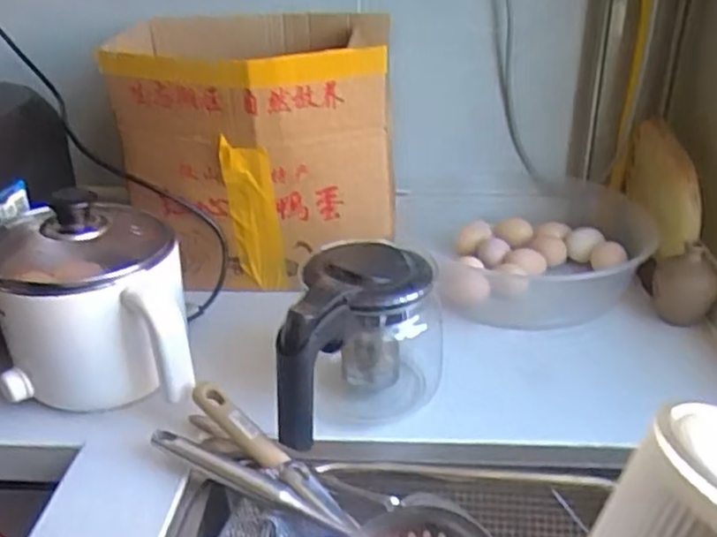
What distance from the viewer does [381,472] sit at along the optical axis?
55.7cm

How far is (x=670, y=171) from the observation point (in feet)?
2.527

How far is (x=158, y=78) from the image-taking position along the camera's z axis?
65.1cm

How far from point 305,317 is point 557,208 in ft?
1.644

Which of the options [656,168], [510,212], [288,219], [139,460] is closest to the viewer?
[139,460]

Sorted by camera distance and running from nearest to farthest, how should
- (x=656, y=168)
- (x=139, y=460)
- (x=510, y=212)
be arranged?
(x=139, y=460), (x=656, y=168), (x=510, y=212)

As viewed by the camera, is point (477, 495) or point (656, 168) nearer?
point (477, 495)

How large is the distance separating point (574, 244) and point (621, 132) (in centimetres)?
15.5

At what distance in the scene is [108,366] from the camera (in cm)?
58.9

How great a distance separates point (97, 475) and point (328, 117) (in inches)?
15.12

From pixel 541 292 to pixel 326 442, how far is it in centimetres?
29.8

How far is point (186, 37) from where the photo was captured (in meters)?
0.806

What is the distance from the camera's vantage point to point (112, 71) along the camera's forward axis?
66.5 cm

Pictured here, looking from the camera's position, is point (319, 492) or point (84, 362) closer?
point (319, 492)

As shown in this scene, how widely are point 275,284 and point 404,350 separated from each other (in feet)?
0.675

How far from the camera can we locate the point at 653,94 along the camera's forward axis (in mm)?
833

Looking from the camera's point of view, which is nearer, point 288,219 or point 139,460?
point 139,460

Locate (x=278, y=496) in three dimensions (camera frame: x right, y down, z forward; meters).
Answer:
(-0.059, 0.167, 0.508)

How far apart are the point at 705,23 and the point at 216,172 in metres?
0.551

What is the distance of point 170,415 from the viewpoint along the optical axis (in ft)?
1.974

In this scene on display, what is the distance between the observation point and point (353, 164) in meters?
0.705

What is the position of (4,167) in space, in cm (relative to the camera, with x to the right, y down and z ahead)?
(-33.2, -9.5, 65.1)

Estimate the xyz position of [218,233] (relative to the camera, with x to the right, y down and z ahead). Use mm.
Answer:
(-149, -37, 738)
